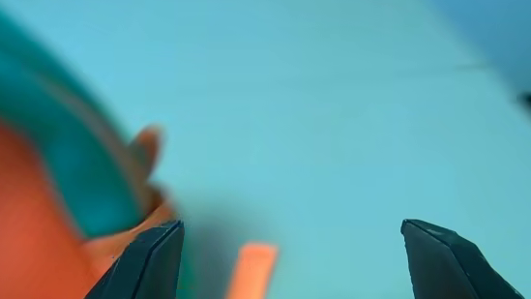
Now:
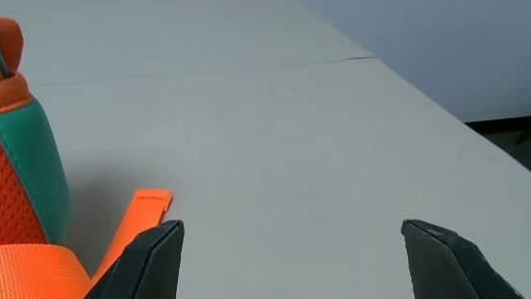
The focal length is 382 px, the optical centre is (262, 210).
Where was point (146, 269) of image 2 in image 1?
on the gripper
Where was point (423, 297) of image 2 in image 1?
on the gripper
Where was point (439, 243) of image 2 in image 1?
on the gripper
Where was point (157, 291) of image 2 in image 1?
on the gripper
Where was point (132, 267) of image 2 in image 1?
on the gripper
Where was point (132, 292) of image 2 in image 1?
on the gripper
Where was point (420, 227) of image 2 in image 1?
on the gripper
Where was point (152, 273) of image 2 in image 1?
on the gripper
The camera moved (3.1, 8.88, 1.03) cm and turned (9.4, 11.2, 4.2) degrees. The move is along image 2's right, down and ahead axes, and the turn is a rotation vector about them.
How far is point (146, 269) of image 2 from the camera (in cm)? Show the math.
In image 1: it moves with the camera, so can't triangulate
Estimated depth: about 9.4 cm
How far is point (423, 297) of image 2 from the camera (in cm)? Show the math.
In image 1: it moves with the camera, so can't triangulate
Estimated depth: about 11.1 cm
